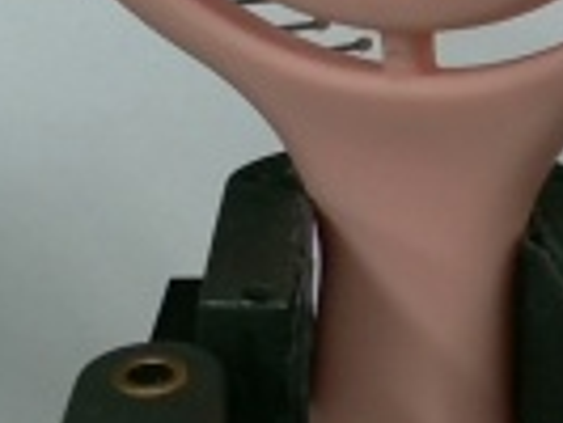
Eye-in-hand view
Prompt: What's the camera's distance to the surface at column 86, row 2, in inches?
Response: roughly 14.5 in

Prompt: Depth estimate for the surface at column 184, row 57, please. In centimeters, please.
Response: roughly 33.5 cm

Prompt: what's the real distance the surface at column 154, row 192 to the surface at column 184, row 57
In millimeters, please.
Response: roughly 70 mm

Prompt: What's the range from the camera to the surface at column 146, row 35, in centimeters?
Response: roughly 34.7 cm

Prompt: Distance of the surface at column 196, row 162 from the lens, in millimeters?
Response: roughly 295 mm

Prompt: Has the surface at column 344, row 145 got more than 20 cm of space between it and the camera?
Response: no

